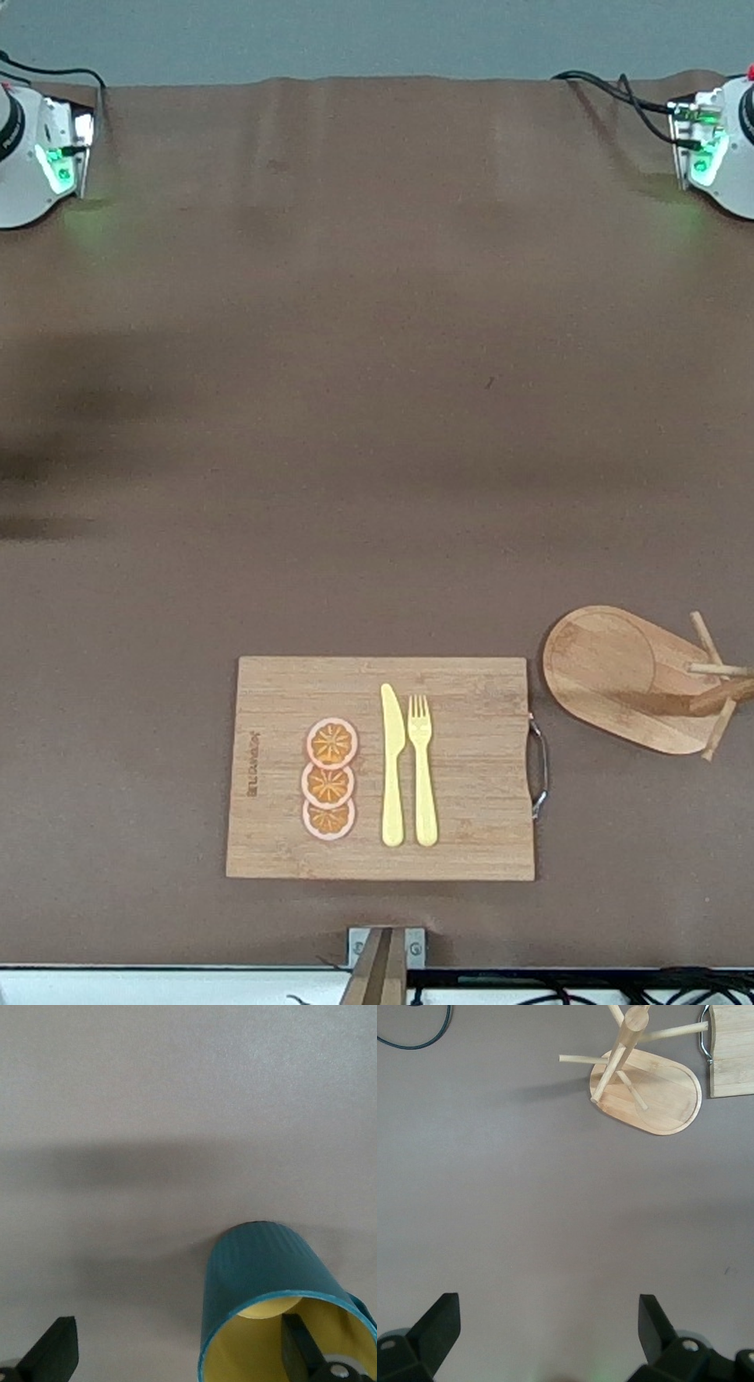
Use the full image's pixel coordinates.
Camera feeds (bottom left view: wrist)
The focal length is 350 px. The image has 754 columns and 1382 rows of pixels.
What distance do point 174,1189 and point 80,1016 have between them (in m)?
0.12

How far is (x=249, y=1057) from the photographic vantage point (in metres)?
0.20

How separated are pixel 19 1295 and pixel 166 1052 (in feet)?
0.64

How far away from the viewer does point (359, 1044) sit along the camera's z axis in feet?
0.65

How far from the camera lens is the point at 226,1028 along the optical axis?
200 millimetres

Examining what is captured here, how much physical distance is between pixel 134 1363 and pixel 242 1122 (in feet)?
0.63

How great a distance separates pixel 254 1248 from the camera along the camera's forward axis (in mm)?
185

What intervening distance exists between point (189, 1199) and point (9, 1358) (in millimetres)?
188

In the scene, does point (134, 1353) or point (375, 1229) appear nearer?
point (375, 1229)

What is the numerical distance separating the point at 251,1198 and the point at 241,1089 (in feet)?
0.22

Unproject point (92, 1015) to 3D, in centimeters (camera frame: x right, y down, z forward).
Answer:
(-5.6, -10.3, 20.3)

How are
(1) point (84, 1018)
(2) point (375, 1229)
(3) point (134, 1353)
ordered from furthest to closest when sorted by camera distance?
(3) point (134, 1353) → (2) point (375, 1229) → (1) point (84, 1018)

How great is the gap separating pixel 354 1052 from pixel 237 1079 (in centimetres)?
7.0

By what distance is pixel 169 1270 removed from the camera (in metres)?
0.24

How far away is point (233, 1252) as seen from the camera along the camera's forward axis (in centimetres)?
19.4

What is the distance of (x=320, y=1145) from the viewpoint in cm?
21.3

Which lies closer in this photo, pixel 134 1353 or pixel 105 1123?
pixel 105 1123

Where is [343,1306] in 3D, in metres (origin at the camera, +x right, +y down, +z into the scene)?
(0.062, 0.045, 0.135)

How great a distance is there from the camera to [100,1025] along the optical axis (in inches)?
8.03

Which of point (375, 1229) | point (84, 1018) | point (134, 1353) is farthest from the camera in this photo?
point (134, 1353)

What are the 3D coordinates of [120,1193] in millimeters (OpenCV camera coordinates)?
(-44, 0, 229)

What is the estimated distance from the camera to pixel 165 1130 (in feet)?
0.71
